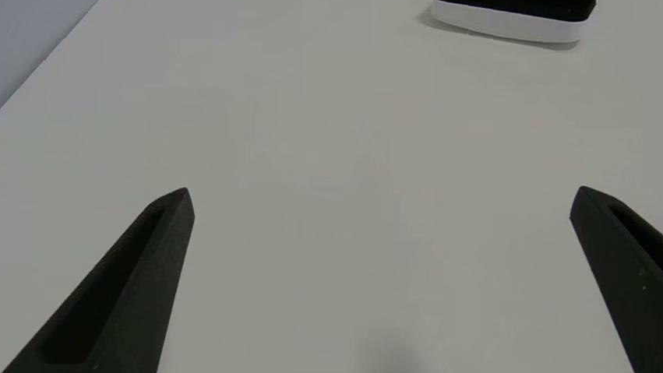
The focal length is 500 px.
The additional distance from the camera to the point at (25, 177), beyond the point at (594, 353), is 12.7cm.
In camera coordinates, the point at (488, 360) has a depth of 19.4cm.
Of the point at (171, 96) and the point at (478, 240), the one with the larger depth is the point at (171, 96).
The camera sees the point at (467, 102) at a depth of 34.7cm.
